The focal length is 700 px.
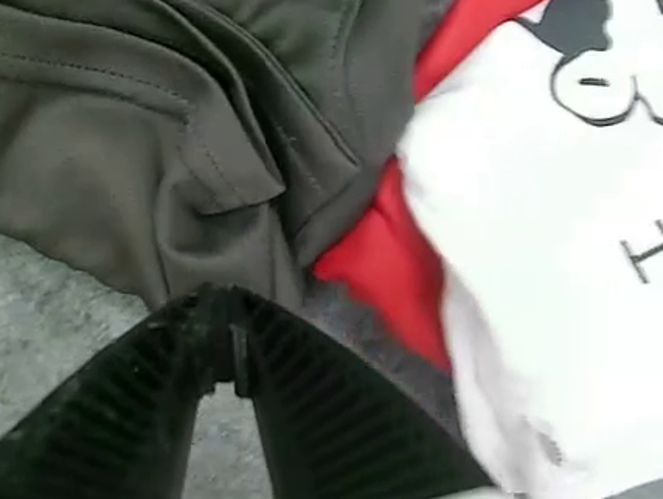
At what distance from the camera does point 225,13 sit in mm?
189

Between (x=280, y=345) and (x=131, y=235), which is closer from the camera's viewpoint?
(x=280, y=345)

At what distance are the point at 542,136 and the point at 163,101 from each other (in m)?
0.113

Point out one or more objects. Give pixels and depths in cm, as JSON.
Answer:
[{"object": "red shirt", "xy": [458, 42], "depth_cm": 22.1}]

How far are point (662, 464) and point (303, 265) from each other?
5.53 inches

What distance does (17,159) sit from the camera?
0.174 metres

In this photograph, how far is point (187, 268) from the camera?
0.603 ft

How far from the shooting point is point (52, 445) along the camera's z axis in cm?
9.0

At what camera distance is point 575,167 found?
0.719ft

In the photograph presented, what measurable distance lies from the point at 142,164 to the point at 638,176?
153mm

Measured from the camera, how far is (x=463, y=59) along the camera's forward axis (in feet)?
0.729

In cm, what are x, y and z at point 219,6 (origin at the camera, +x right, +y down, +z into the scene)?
(-3.1, -6.7, 19.0)

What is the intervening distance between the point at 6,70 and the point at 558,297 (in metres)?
0.169

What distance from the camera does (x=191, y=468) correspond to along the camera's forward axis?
0.239m

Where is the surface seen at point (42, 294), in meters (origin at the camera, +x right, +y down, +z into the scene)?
(-0.086, 0.014, 0.206)

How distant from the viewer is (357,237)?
0.214m

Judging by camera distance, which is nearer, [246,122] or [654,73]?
[246,122]

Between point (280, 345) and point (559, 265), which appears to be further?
point (559, 265)
